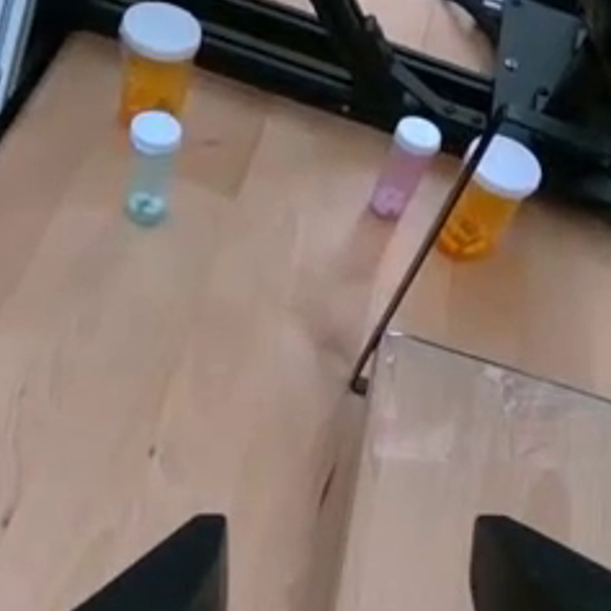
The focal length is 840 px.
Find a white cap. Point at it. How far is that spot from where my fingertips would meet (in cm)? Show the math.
Where the fingertips would meet: pixel (352, 566), depth ≈ 10.9 cm
White cap: pixel (161, 32), depth ≈ 47.6 cm
Forward = object depth - fingertip depth = 47.6 - 10.9 = 36.7 cm
Right of the fingertips ≈ -7.3 cm
Down from the fingertips ≈ -24.2 cm
Total distance = √(forward² + right² + down²) = √(36.7² + (-7.3)² + (-24.2)²) = 44.6 cm
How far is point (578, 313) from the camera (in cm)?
53.1
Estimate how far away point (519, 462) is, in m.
0.400
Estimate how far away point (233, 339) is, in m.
0.458
